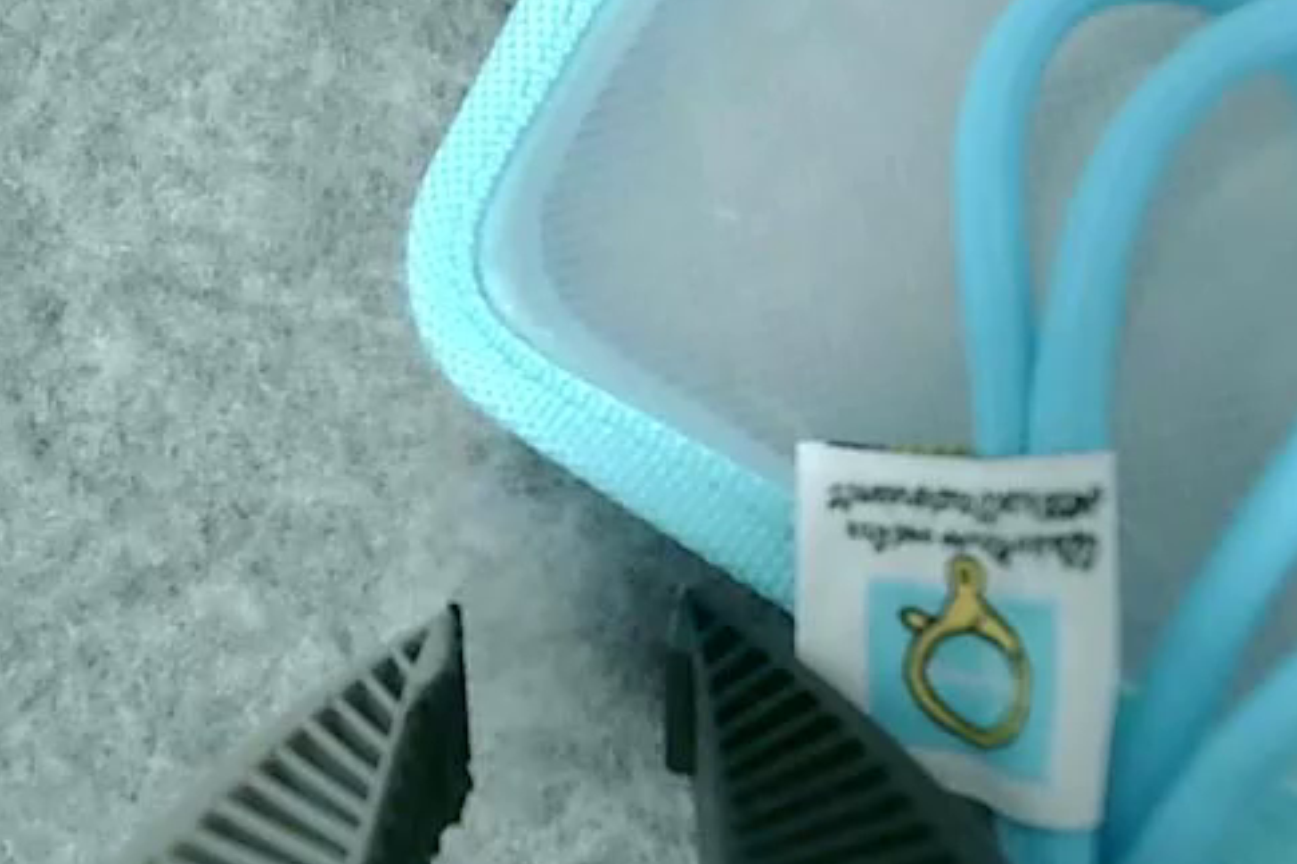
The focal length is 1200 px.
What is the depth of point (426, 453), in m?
0.161
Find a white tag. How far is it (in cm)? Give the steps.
Pixel: (958, 608)
Opposite edges: (797, 630), (1115, 641)
Size in the image = sqrt((1115 - 797)^2 + (641 - 630)^2) = 318 px
Actual size ≈ 2.6 cm
Depth = focal length * actual size / size in the image = 1200 * 2.6 / 318 = 9.8 cm
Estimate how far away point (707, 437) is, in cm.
14.5
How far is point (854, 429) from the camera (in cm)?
14.0
